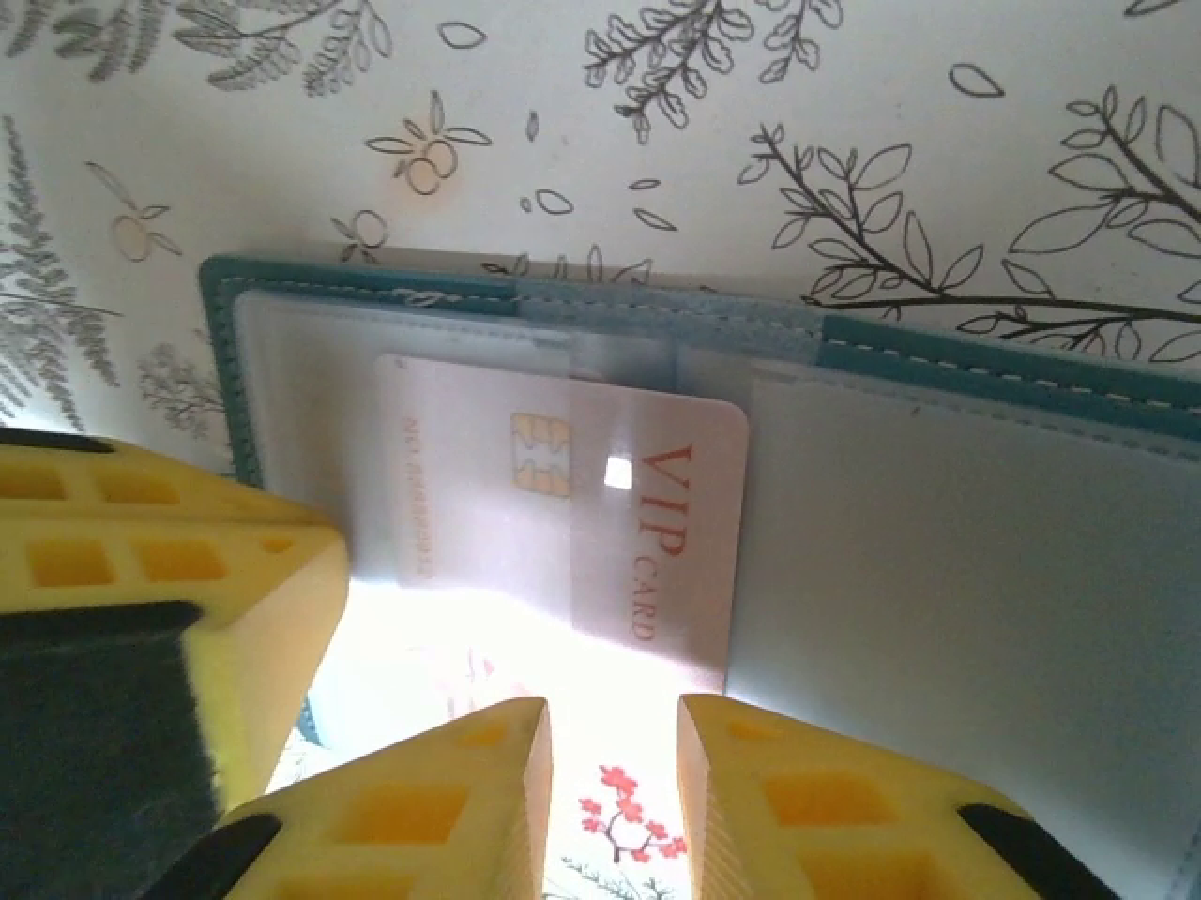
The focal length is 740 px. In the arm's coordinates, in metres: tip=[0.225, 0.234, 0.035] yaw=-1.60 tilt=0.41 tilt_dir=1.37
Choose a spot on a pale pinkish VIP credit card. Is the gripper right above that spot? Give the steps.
Pale pinkish VIP credit card: pixel (582, 501)
Going straight down, the gripper lands at: (653, 661)
Offset right in the image ≈ -0.011 m
Offset up in the image ≈ 0.024 m
Image right, in the arm's axes = (cos(yaw), sin(yaw)) = (cos(-1.60), sin(-1.60)) = (-0.029, -1.000)
Image up, in the arm's axes = (-sin(yaw), cos(yaw)) = (1.000, -0.029)
Move = offset right × image right + offset up × image up = -0.011 × (-0.029, -1.000) + 0.024 × (1.000, -0.029) = (0.024, 0.010) m
Target = tip + move = (0.225, 0.234) + (0.024, 0.010) = (0.249, 0.244) m
Length of the move = √(0.024² + 0.010²) = 0.026 m
Lined up (within 0.02 m)? 0.026 ≥ 0.02, so no
